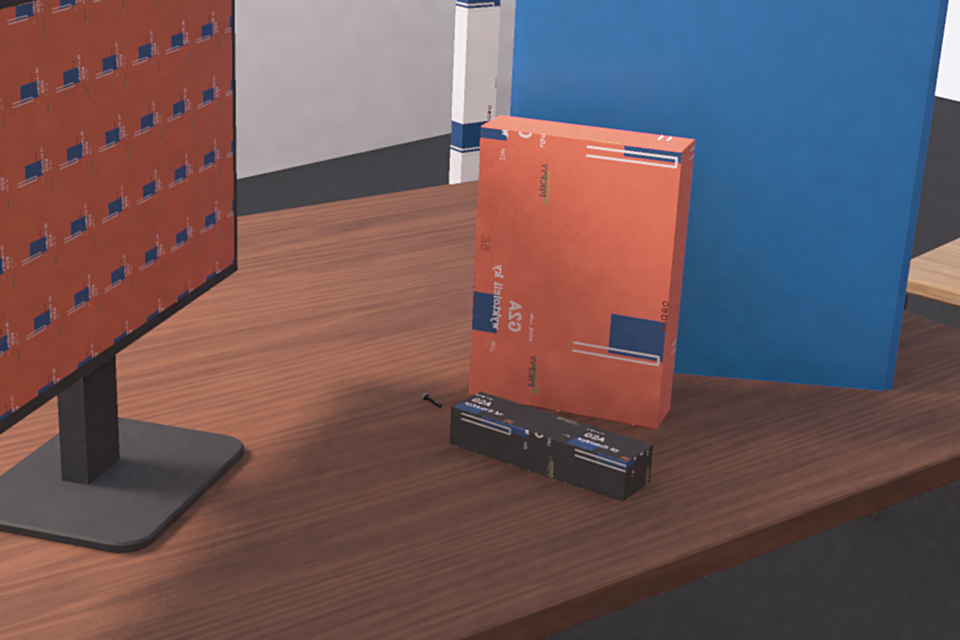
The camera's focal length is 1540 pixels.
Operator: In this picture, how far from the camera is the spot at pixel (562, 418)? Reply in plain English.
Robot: The depth is 4.6 ft.
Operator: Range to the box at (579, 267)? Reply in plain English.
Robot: Close to 4.8 ft.
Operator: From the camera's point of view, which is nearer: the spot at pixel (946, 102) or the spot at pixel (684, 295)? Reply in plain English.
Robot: The spot at pixel (684, 295), by the look of it.
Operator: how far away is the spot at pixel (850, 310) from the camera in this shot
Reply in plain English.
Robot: About 5.2 ft.
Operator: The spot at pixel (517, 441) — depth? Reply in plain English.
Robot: About 4.6 ft.
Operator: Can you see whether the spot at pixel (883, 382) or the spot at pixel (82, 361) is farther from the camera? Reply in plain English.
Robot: The spot at pixel (883, 382) sits farther back.
